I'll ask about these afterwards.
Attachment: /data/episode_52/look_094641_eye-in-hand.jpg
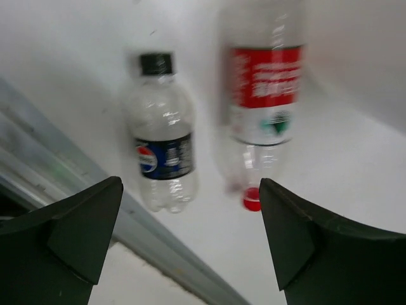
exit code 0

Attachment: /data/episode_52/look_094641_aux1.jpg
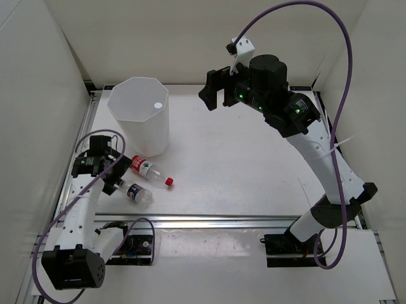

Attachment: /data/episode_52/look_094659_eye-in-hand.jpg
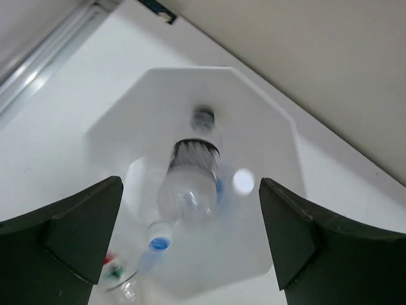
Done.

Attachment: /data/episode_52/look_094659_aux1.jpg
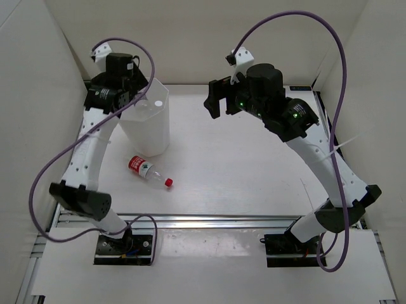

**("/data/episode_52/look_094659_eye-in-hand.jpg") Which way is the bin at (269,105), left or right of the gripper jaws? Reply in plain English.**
For alignment with the bin at (269,105), the direction of travel is right.

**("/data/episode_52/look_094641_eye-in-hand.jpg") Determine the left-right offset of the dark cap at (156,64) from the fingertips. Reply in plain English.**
Relative to the jaws, the side-to-side position of the dark cap at (156,64) is 3.3 centimetres left.

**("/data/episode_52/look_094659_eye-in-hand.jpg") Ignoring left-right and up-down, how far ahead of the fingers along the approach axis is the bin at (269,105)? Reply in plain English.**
Along the tool axis, the bin at (269,105) sits beyond the tool tip by 13.0 centimetres.

